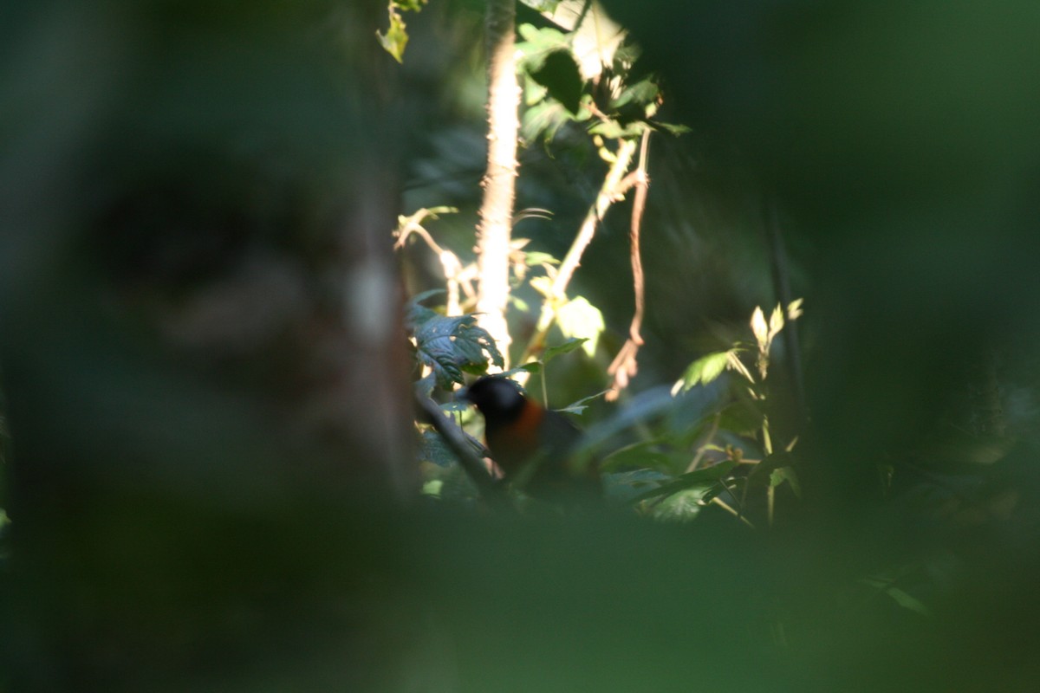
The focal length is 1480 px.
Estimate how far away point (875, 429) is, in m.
0.469
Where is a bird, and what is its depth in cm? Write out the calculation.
Location: (530, 442)
Edge pixels: (474, 382), (584, 499)
Span in pixels = sqrt((584 - 474)^2 + (499 - 382)^2) = 161 px
True span: about 12.4 cm
Distance from the camera = focal length * true span / span in pixels = 1480 * 12.4 / 161 = 114.0 cm
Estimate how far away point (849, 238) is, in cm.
46.3
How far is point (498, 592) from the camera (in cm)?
47.4
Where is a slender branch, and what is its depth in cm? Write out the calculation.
Location: (635, 340)
Edge pixels: (617, 398), (648, 128)
Span in pixels = sqrt((648 - 617)^2 + (398 - 128)^2) = 272 px
True span: about 21.5 cm
Distance from the camera = focal length * true span / span in pixels = 1480 * 21.5 / 272 = 117.0 cm
